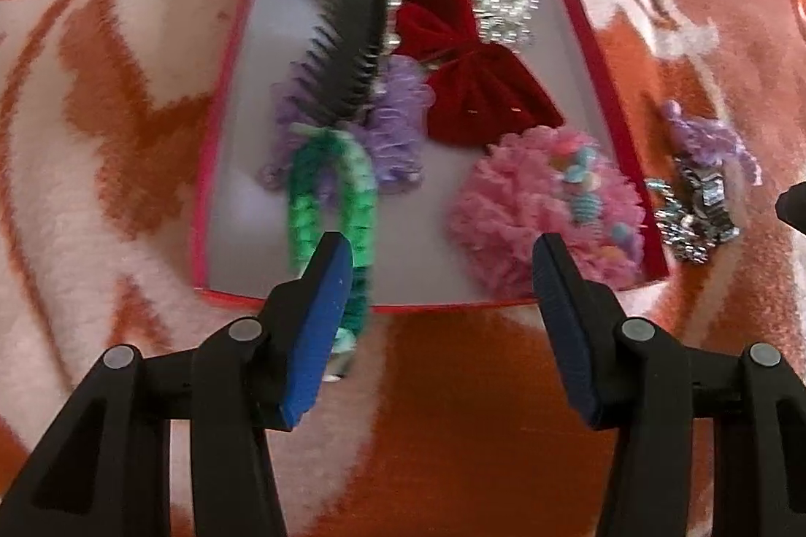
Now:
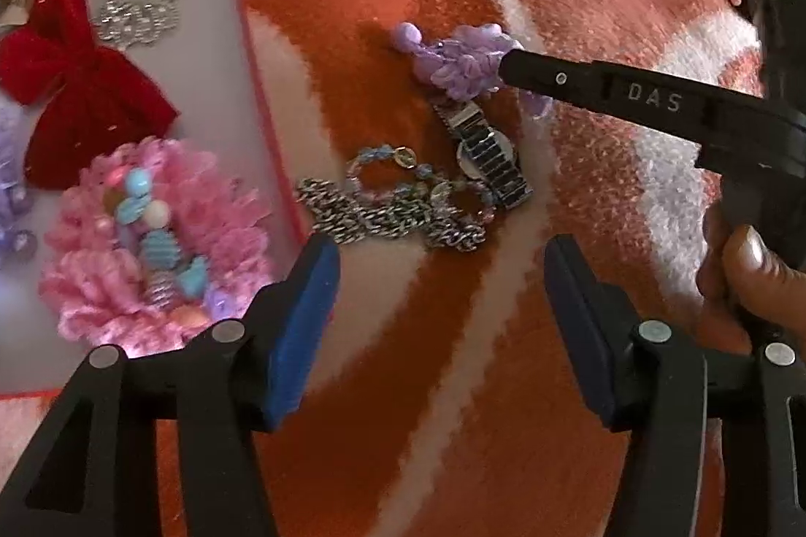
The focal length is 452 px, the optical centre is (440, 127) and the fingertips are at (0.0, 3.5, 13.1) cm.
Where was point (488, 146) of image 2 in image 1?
[716, 198]
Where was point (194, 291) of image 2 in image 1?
[623, 239]
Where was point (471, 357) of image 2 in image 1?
[694, 332]
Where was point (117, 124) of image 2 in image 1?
[519, 108]
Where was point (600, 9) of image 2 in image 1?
[771, 123]
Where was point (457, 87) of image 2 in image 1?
[700, 155]
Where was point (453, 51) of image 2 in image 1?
[699, 130]
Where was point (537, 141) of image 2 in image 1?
[737, 203]
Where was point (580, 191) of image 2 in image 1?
[760, 240]
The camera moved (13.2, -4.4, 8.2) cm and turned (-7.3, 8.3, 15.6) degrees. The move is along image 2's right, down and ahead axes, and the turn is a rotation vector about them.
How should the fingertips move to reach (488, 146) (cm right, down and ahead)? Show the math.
In image 1: (716, 198)
Lens distortion: too large to triangulate
Estimated depth ~ 21.7 cm
Right of the camera = (x - centre x) * depth / focal length = (488 - 440) * 21.7 / 452 = 2.3 cm
Down from the camera = (y - centre y) * depth / focal length = (146 - 127) * 21.7 / 452 = 0.9 cm
Offset = (right, down, depth) - fingertips = (2.3, 0.9, 21.7) - (0.0, 3.5, 13.1) = (2.3, -2.6, 8.6) cm
Between the fingers? no
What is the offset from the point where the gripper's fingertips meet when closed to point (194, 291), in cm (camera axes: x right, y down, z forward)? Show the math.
In image 1: (623, 239)
Lens distortion: too large to triangulate
Estimated depth ~ 11.3 cm
Right of the camera ~ -7.3 cm
Down from the camera ~ 4.8 cm
Offset = (right, down, depth) - fingertips = (-7.3, 4.8, 11.3) - (0.0, 3.5, 13.1) = (-7.3, 1.3, -1.8) cm
Between the fingers? no
